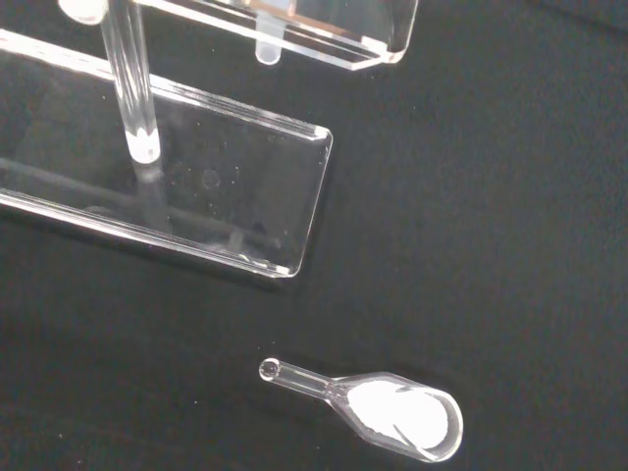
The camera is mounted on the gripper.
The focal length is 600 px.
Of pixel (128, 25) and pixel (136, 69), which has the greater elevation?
Pixel (128, 25)
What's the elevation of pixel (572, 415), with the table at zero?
0 millimetres
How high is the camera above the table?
316 millimetres
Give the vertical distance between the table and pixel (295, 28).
185 millimetres
